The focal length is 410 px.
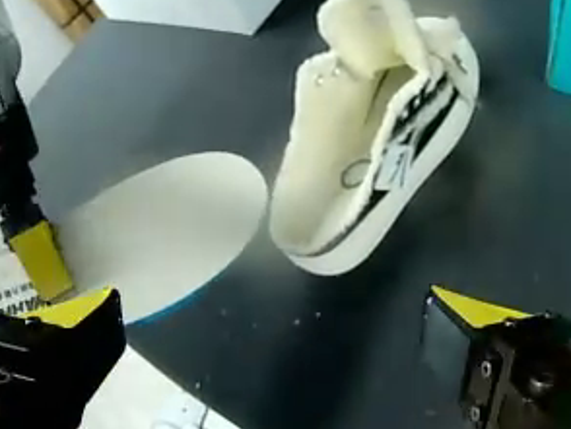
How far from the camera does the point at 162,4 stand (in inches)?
20.55

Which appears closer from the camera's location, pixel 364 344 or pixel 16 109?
pixel 16 109

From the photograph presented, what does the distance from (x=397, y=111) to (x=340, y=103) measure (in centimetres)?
7.3

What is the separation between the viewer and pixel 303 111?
0.972 ft

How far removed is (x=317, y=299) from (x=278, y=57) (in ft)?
0.937

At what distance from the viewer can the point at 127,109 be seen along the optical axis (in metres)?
0.507

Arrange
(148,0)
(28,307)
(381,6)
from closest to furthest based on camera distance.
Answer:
(28,307) < (381,6) < (148,0)

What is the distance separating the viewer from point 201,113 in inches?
17.84

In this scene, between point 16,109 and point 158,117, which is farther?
point 158,117

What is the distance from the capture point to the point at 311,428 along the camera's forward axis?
0.275 meters

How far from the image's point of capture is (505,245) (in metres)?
0.283

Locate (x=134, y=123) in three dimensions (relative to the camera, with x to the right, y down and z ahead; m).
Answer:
(-0.192, -0.112, 0.487)

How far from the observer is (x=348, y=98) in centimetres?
31.7

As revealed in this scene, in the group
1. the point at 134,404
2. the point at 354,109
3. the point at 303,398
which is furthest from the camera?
the point at 134,404

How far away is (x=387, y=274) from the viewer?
1.009 ft

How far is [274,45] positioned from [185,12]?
0.161m

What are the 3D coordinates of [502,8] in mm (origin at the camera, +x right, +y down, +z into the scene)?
(250, -223, 375)

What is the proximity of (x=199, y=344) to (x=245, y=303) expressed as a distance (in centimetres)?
5.5

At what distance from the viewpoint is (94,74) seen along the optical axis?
584mm

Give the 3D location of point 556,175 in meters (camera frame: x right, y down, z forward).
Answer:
(0.225, -0.024, 0.287)

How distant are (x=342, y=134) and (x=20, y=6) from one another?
1.447m

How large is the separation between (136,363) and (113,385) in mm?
124

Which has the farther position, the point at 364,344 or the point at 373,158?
the point at 364,344
